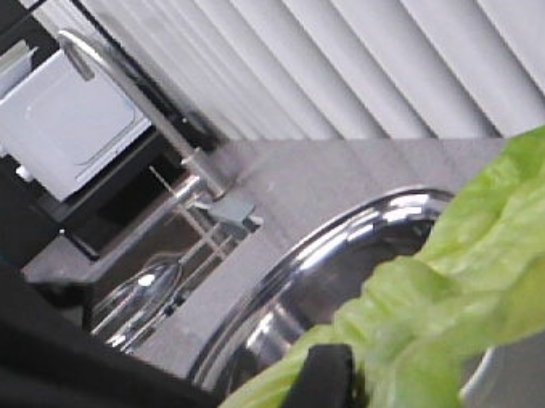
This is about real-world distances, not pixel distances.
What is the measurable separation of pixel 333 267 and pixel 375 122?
493 mm

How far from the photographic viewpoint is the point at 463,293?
118mm

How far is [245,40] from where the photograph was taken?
1167 mm

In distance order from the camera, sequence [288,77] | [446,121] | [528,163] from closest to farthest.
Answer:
1. [528,163]
2. [446,121]
3. [288,77]

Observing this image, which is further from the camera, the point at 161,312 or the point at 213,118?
the point at 213,118

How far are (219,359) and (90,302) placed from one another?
0.334 m

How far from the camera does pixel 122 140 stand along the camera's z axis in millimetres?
1690

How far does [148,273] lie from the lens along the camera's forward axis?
1.283 meters

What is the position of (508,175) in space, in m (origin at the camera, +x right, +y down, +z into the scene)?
(0.043, -0.005, 0.143)

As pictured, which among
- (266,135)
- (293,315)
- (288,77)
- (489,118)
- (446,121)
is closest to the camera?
(293,315)

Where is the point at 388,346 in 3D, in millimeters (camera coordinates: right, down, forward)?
(16, 20, 111)

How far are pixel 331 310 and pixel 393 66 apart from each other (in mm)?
388

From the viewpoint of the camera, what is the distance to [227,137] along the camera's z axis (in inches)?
63.92

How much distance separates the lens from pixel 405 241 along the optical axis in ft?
1.885

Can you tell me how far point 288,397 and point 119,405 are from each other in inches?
2.88

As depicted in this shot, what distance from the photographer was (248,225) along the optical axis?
1204 millimetres

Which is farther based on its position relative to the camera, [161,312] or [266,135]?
[266,135]

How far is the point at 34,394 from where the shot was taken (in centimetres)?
16.1

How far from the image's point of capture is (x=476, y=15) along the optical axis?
2.367 ft

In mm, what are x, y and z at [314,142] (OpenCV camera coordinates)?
(66, -98, 1265)

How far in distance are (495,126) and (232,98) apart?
0.666 meters

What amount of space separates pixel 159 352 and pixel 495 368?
726 mm

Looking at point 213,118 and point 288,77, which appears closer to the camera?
point 288,77
